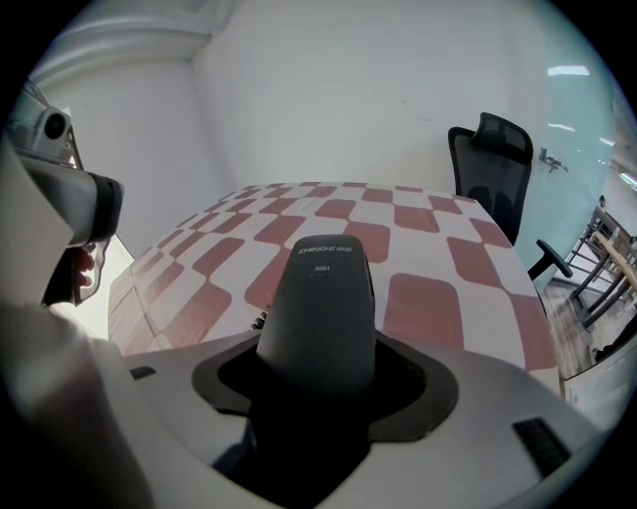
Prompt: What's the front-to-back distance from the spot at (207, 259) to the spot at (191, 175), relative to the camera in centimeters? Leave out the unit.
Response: 72.9

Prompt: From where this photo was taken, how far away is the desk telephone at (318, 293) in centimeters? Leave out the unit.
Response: 9.7

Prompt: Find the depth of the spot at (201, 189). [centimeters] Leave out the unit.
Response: 105.0

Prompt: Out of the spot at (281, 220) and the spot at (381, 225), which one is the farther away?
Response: spot at (281, 220)

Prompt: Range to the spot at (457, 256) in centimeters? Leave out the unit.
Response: 14.7

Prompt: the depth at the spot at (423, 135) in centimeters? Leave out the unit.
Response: 57.1

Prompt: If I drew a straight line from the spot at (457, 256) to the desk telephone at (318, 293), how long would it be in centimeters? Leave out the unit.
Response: 17.8

